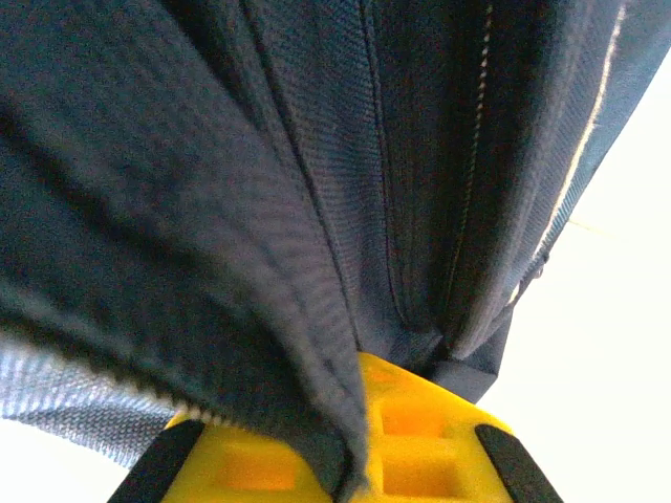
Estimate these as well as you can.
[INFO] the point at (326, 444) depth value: 5.9 cm.
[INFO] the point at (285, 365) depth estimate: 5.6 cm.
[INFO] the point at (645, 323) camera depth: 63.9 cm.
